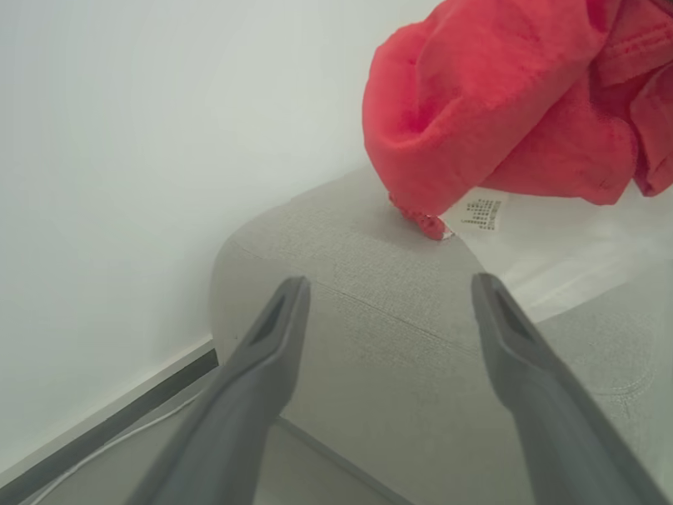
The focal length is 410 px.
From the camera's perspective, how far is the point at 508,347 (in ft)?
0.259

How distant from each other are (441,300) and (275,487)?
42.0 cm

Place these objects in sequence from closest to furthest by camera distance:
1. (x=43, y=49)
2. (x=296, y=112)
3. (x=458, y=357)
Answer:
(x=458, y=357) → (x=43, y=49) → (x=296, y=112)

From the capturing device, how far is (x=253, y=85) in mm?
706

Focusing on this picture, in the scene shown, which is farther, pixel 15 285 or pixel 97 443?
pixel 97 443

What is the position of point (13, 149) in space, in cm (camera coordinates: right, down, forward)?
(-36.0, -11.6, 50.0)

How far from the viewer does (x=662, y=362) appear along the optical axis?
34.7 centimetres

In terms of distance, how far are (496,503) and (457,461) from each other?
54 millimetres

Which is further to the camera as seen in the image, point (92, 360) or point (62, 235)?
point (92, 360)

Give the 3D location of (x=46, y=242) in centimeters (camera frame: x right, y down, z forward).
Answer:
(-36.3, -1.3, 56.1)

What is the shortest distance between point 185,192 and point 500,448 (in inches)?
22.84

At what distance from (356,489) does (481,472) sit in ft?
0.986

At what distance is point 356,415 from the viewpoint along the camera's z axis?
458mm

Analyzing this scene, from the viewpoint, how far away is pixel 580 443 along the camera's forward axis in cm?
5.8

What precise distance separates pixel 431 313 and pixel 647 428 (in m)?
0.214

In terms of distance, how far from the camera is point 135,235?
649 mm

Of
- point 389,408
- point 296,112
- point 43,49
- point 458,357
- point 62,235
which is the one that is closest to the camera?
point 458,357

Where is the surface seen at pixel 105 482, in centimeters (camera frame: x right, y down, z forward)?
(-34.4, 34.5, 64.5)

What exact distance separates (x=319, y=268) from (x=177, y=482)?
0.423 meters

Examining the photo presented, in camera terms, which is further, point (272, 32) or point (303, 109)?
point (303, 109)

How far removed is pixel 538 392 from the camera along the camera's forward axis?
0.069 meters

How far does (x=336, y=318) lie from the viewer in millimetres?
446

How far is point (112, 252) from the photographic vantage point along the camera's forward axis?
632 millimetres
